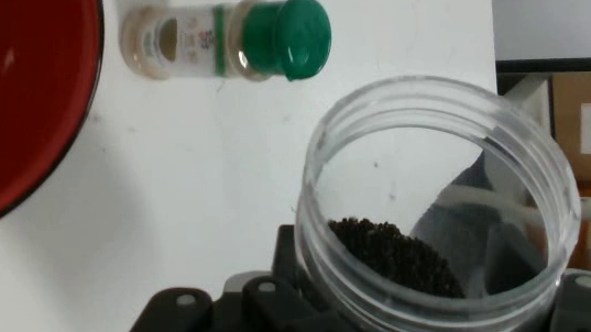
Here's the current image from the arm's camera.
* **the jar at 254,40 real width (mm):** 32
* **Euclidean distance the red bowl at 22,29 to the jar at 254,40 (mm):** 92
